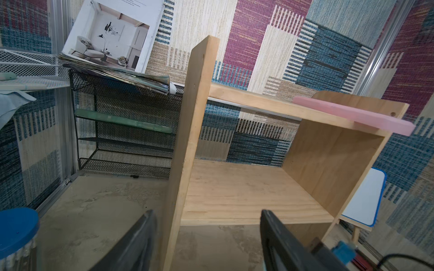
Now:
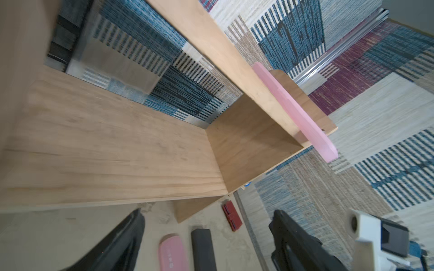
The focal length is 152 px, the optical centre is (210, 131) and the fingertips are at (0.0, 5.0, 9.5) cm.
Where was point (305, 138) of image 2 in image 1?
[370, 126]
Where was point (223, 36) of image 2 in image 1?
[262, 95]
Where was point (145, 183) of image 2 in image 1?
[249, 209]
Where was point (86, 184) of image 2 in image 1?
[215, 210]
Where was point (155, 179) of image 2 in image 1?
[255, 206]
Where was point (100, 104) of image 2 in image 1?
[205, 168]
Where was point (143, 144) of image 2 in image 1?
[237, 185]
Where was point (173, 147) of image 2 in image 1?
[260, 184]
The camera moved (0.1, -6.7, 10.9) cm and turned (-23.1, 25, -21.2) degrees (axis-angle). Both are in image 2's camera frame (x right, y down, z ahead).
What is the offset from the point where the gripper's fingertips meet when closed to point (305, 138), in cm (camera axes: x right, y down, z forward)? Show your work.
In image 1: (370, 126)
Lens distortion: small
With the camera's turn undone = (370, 126) rotated by (23.1, -25, 21.2) degrees = (276, 107)
Disparity in y = 107 - 138 = -31 px
Pixels from centre = 107 - 131 = -24 px
Depth = (focal length * move down - pixels from centre * move ahead) / disparity = (152 * (-6.7) - (-24) * 10.9) / (-31) = (-1018.4 - (-261.6)) / (-31) = -756.8 / (-31) = 24.4 cm
Right of the camera: about 15.3 cm
Down from the camera: about 1.0 cm
From the fingertips = (right, down, depth) - fingertips = (15.3, 1.0, 24.4) - (0.0, 5.0, 9.5) = (15.3, -4.0, 14.9) cm
Between the fingers? no
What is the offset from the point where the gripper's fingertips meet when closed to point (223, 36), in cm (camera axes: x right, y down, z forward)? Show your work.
In image 1: (262, 95)
Lens distortion: small
With the camera's turn undone = (262, 95) rotated by (23.1, -25, 21.2) degrees = (220, 38)
Disparity in x = 220 - 223 = -3 px, too small to triangulate
Depth: about 8.7 cm
Right of the camera: about 0.8 cm
Down from the camera: about -5.1 cm
From the fingertips = (right, down, depth) - fingertips = (0.8, -5.1, 8.7) - (0.0, 5.0, 9.5) = (0.8, -10.1, -0.8) cm
Between the fingers? no
